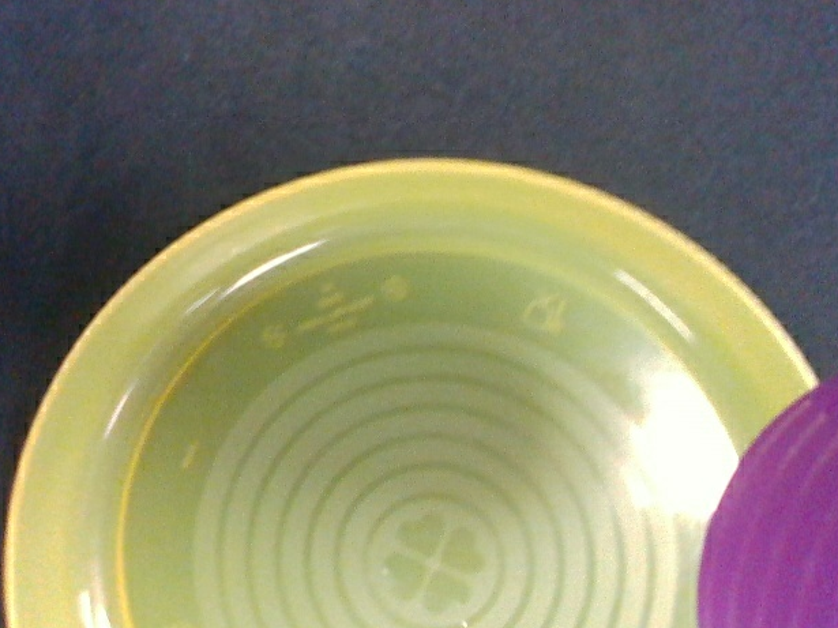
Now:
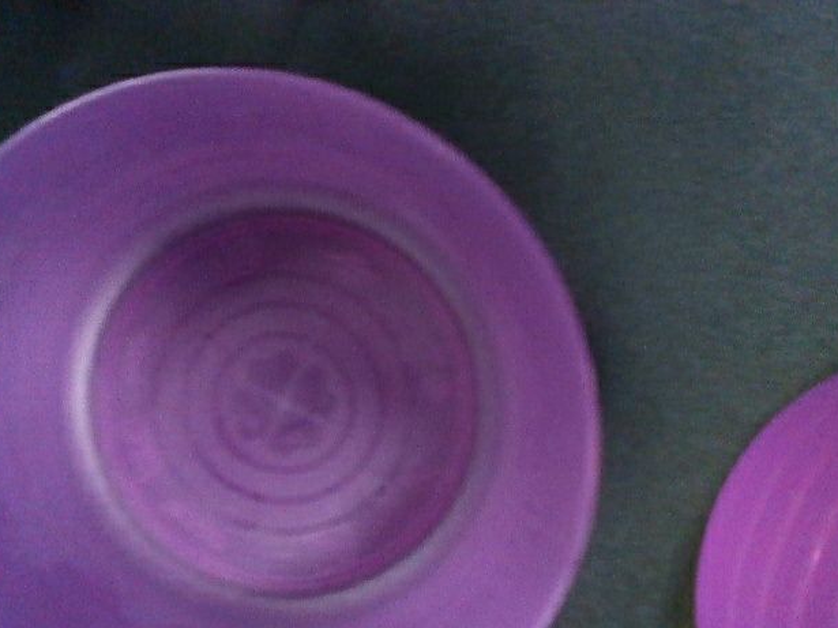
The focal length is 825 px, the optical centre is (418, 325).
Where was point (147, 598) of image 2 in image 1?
out of view
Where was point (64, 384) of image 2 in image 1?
out of view
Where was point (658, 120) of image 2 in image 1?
out of view
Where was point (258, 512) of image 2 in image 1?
out of view
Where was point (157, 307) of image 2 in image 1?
out of view
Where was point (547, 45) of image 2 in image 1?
out of view
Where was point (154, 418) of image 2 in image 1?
out of view
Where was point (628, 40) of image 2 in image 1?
out of view
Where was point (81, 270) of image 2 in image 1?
out of view
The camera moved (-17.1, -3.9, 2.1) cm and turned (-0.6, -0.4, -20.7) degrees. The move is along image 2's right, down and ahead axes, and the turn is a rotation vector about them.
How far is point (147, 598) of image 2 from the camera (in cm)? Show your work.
In image 1: out of view, so can't triangulate
Depth ≈ 17.1 cm
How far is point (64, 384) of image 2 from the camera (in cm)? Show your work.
In image 1: out of view, so can't triangulate
Depth ≈ 17.6 cm
